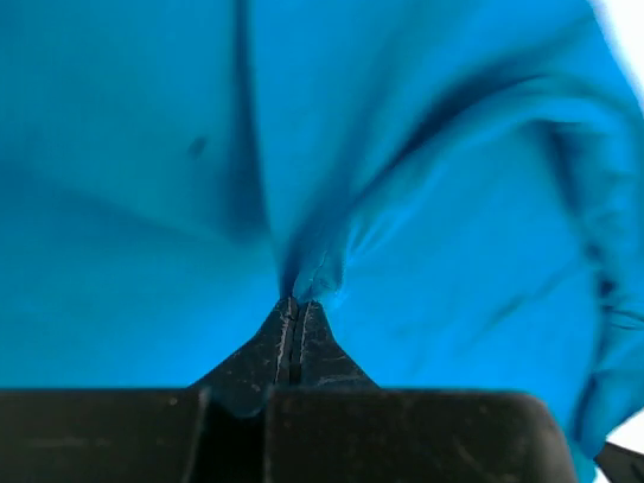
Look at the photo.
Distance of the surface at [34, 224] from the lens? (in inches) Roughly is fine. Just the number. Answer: 6
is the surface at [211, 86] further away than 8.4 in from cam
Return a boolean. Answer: False
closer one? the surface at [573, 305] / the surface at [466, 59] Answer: surface at [466, 59]
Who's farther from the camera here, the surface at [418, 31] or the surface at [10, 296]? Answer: surface at [418, 31]
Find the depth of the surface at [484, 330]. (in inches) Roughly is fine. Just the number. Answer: 11
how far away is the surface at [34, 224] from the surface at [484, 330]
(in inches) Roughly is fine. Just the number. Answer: 10
